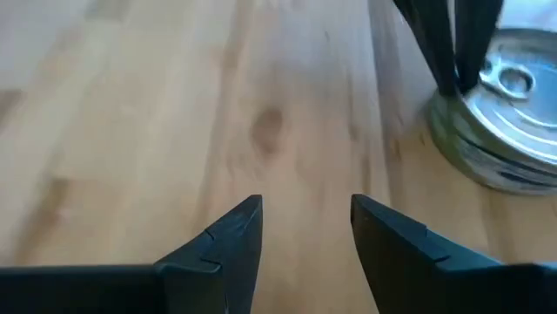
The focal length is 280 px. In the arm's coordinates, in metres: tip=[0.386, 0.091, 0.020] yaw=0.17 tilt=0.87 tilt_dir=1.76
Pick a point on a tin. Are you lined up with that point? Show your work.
Tin: pixel (493, 125)
Going straight down, the gripper lands at: (308, 227)
Error right in the picture ≈ 0.082 m
Error up in the picture ≈ 0.037 m
Picture right, in the arm's axes = (cos(yaw), sin(yaw)) = (cos(0.17), sin(0.17)) = (0.986, 0.169)
Picture up, in the arm's axes = (-sin(yaw), cos(yaw)) = (-0.169, 0.986)
Move = error right × picture right + error up × picture up = 0.082 × (0.986, 0.169) + 0.037 × (-0.169, 0.986) = (0.075, 0.050) m
New position = tip + move = (0.386, 0.091) + (0.075, 0.050) = (0.461, 0.141) m
Distance to move = √(0.075² + 0.050²) = 0.090 m
Lined up (within 0.02 m)? 0.090 ≥ 0.02, so no
